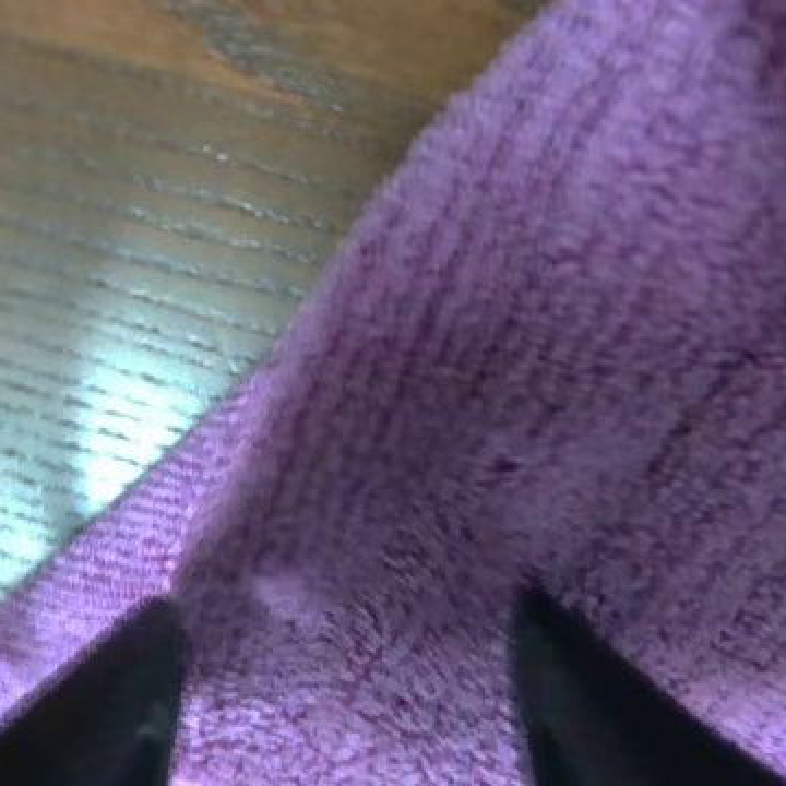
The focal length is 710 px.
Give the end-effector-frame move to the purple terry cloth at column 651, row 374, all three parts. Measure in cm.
Right 3.9 centimetres; up 3.6 centimetres; forward 0.9 centimetres.

